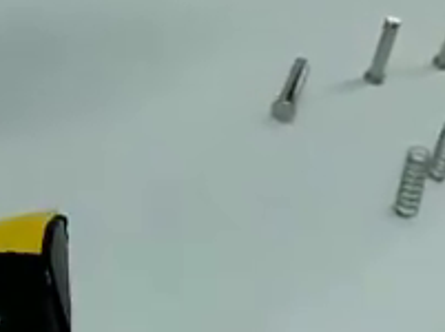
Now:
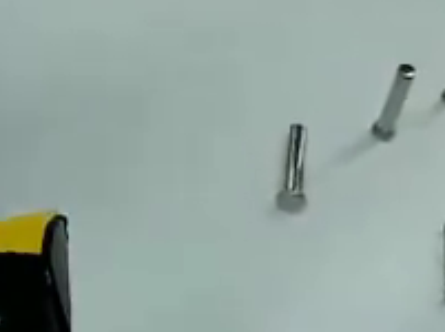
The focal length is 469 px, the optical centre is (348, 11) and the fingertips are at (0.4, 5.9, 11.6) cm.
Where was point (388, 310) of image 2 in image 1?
[343, 207]
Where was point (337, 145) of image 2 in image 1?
[332, 81]
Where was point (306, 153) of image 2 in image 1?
[305, 81]
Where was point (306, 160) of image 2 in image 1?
[303, 86]
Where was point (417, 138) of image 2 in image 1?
[402, 87]
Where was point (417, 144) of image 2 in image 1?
[401, 92]
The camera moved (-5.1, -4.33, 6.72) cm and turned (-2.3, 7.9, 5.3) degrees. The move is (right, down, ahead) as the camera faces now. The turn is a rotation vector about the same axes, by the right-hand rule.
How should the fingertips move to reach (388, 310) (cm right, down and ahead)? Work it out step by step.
Match in image 1: (343, 207)
Lens distortion: too large to triangulate
Depth ≈ 20.7 cm
Right of the camera ≈ 2.1 cm
Down from the camera ≈ 15.6 cm
From the fingertips = (right, down, depth) − fingertips = (2.1, 15.6, 20.7) − (0.4, 5.9, 11.6) = (1.7, 9.7, 9.1) cm
Would closing now pinch that exact spot? no
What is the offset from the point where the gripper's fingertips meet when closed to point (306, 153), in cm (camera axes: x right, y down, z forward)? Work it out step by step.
Match in image 1: (305, 81)
Lens distortion: small
Without the rotation = (305, 81) rotated by (2.3, -7.9, -5.3) degrees = (245, 70)
Parallax in y = 70 − 153 = -83 px
Pixels from centre = 70 − 11 = 59 px
Depth = (focal length × move down − pixels from centre × move ahead) ÷ parallax = (469 × (-4.33) − 59 × 6.72) ÷ (-83) = (-2030.77 − 396.48) ÷ (-83) = -2427.25 ÷ (-83) = 29.2 cm
Right of the camera ≈ -2.7 cm
Down from the camera ≈ 9.2 cm
From the fingertips = (right, down, depth) − fingertips = (-2.7, 9.2, 29.2) − (0.4, 5.9, 11.6) = (-3.1, 3.3, 17.6) cm
Would closing now pinch that exact spot? no
